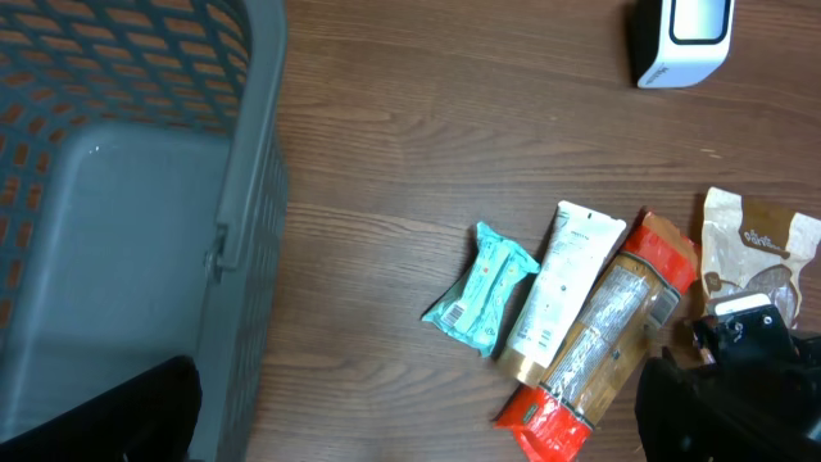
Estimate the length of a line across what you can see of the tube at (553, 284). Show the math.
Real span ≈ 20.8 cm
Endpoints: (506, 372), (594, 210)
Span in pixels = √((594 − 506)² + (372 − 210)²) = 184 px
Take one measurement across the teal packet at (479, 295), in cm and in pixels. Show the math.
Real span ≈ 11.9 cm
Endpoints: (455, 338), (511, 242)
Span in pixels = √((511 − 455)² + (338 − 242)²) = 111 px
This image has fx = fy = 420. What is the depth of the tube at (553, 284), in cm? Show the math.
Depth = focal length × real span / span in pixels = 420 × 20.8 / 184 = 47.5 cm
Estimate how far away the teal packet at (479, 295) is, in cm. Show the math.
Depth = focal length × real span / span in pixels = 420 × 11.9 / 111 = 45.0 cm
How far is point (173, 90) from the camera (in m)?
0.358
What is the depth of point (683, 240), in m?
0.488
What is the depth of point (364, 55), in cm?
49.7
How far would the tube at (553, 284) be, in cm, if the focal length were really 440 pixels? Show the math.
Depth = focal length × real span / span in pixels = 440 × 20.8 / 184 = 49.7 cm
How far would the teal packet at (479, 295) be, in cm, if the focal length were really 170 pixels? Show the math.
Depth = focal length × real span / span in pixels = 170 × 11.9 / 111 = 18.2 cm
